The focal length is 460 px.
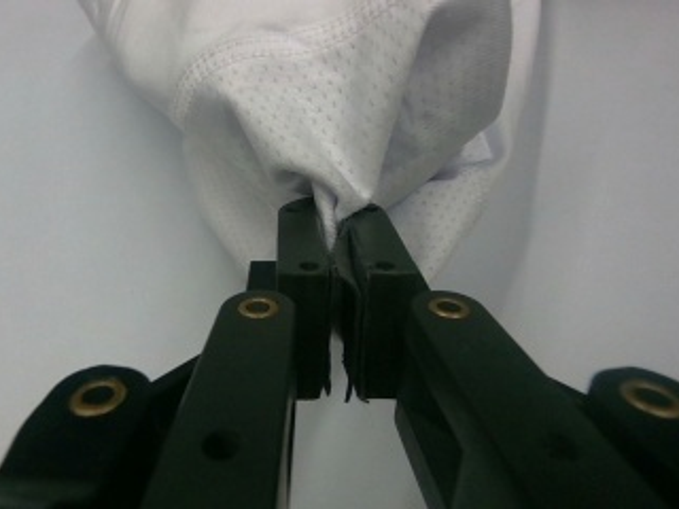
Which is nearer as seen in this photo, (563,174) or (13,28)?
(563,174)

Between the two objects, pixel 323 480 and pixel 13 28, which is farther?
pixel 13 28

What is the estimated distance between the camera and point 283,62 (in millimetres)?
99

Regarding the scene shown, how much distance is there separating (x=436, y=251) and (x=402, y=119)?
3.8 cm

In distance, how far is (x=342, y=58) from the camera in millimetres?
97

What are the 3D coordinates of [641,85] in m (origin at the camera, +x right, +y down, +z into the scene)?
(0.109, -0.061, 0.177)

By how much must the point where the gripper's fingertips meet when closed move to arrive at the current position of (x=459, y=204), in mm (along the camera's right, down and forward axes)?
(32, -15, 10)

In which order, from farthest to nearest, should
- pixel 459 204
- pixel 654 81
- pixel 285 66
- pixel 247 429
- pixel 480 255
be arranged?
pixel 654 81, pixel 480 255, pixel 459 204, pixel 285 66, pixel 247 429

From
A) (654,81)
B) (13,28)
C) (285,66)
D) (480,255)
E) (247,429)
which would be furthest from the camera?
(13,28)

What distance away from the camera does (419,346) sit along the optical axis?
2.90 inches

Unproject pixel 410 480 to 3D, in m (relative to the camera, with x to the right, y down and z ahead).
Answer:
(0.017, 0.056, 0.115)

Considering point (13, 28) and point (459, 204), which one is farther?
point (13, 28)

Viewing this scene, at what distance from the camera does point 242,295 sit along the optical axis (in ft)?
0.257

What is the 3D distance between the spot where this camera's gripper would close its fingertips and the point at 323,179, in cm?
2.3

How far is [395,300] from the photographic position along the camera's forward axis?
0.084 meters

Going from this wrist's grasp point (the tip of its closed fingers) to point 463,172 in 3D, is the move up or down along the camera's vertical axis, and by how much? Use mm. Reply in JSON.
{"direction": "up", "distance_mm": 23}

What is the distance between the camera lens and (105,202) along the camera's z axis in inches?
6.36

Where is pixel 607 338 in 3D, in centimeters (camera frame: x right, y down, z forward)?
(7.2, 2.3, 13.2)

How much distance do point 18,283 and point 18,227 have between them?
0.024 meters

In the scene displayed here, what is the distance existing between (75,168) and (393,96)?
136 mm

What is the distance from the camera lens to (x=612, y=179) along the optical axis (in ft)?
0.516

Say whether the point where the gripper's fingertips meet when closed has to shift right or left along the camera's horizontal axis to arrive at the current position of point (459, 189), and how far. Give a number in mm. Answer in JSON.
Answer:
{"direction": "right", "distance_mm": 31}

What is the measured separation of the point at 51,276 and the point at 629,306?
0.178m

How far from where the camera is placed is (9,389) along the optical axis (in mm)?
129

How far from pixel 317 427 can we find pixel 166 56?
10.8 centimetres

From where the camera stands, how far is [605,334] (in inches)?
5.21
